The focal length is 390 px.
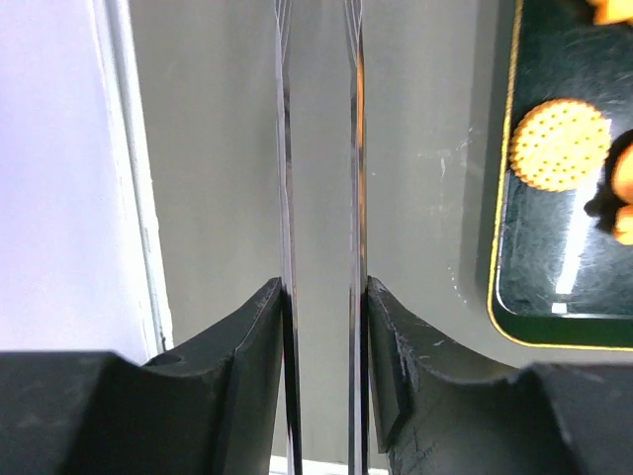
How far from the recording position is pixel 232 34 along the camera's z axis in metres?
0.22

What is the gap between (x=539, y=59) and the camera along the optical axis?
0.665 feet

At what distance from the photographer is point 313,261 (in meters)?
0.26

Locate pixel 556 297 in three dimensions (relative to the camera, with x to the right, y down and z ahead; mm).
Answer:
(148, 37, 241)

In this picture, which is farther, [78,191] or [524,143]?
[78,191]

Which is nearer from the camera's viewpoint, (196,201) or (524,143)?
(524,143)

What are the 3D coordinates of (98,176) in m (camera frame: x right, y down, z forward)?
(-0.154, -0.042, 0.264)

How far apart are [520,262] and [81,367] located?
0.25 metres

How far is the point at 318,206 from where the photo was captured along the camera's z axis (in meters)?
0.25

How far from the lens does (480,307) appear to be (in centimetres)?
25.4

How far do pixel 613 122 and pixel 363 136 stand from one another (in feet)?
0.44

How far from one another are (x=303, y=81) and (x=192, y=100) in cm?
7.1

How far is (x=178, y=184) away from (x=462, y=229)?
0.19m

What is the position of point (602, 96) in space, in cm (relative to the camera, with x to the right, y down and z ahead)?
(15.0, -7.5, 20.3)

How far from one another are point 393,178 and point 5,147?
267mm

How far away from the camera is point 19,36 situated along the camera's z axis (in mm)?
241

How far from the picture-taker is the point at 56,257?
0.947ft

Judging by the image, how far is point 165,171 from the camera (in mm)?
256

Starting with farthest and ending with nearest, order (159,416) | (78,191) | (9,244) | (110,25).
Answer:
(9,244) > (78,191) > (110,25) > (159,416)

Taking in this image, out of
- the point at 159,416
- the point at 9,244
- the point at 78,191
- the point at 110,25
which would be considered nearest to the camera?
the point at 159,416

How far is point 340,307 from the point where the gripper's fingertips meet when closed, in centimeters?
12.3

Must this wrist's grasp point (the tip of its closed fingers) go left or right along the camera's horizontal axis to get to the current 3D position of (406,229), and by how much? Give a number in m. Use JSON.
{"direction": "right", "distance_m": 0.052}

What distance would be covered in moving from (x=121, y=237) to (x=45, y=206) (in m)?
0.06

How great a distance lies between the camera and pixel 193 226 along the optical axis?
0.871 ft

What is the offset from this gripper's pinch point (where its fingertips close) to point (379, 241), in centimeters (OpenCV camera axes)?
(3.6, -1.7, 10.1)

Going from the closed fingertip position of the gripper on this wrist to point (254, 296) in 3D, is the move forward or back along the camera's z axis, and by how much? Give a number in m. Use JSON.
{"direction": "back", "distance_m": 0.026}
